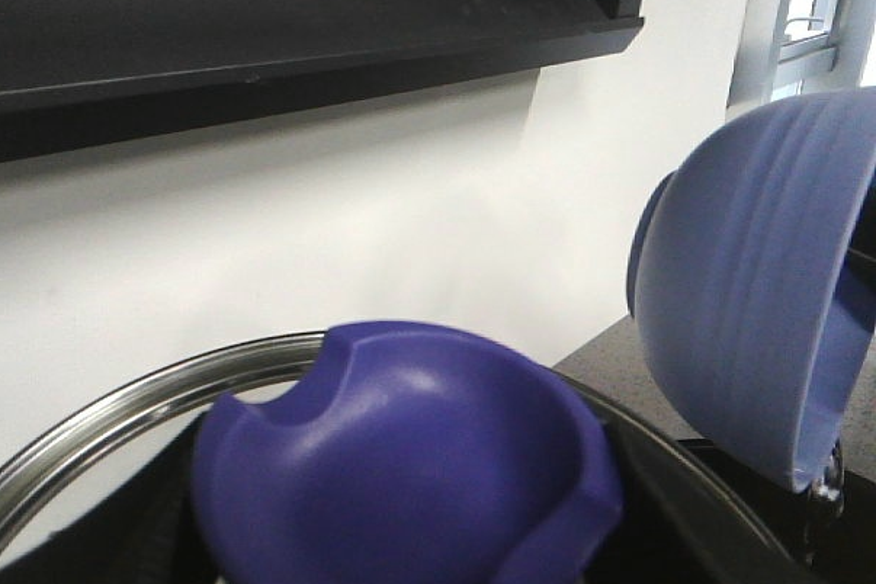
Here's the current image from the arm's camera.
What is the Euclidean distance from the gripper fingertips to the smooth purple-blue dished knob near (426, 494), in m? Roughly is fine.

Around 0.02m to the smooth purple-blue dished knob near (426, 494).

